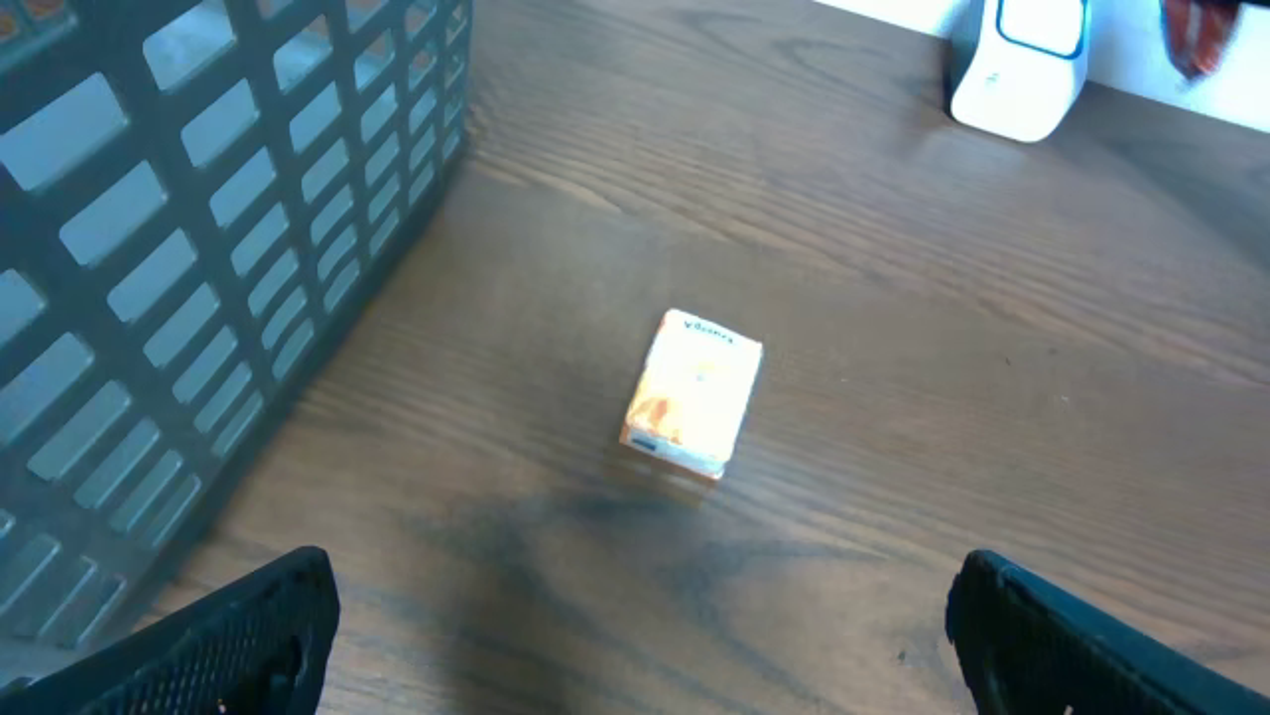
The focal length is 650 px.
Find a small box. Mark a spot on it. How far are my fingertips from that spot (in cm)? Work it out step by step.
Where the fingertips would meet: pixel (634, 587), depth ~ 9.5 cm
Small box: pixel (685, 414), depth ~ 30.4 cm
Ahead = object depth - fingertip depth = 30.4 - 9.5 = 20.9 cm
Right of the fingertips ~ 2.2 cm
Down from the fingertips ~ -0.8 cm
Distance = sqrt(ahead**2 + right**2 + down**2) = sqrt(20.9**2 + 2.2**2 + (-0.8)**2) = 21.0 cm
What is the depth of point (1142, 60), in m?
0.57
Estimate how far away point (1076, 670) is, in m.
0.07
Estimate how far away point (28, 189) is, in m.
0.12
